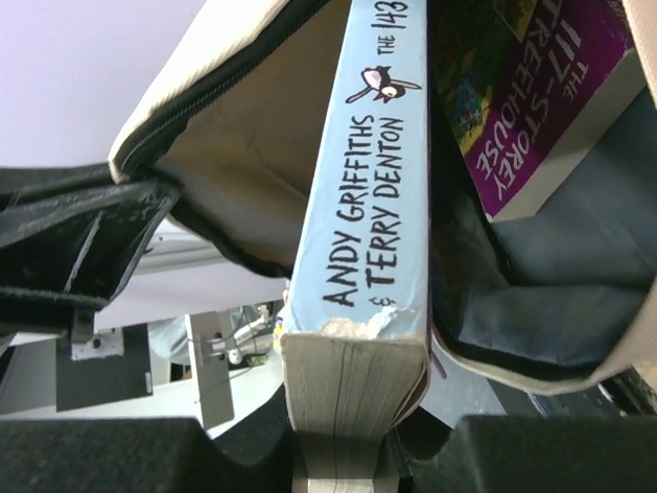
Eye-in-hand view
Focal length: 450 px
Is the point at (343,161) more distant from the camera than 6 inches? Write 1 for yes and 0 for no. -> 0
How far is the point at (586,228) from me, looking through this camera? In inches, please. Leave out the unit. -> 9.5
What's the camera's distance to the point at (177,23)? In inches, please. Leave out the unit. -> 23.5
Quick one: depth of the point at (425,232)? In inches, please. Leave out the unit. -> 2.7
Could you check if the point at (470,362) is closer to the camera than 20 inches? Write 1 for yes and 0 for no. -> 1
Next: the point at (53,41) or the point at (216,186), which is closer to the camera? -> point at (216,186)
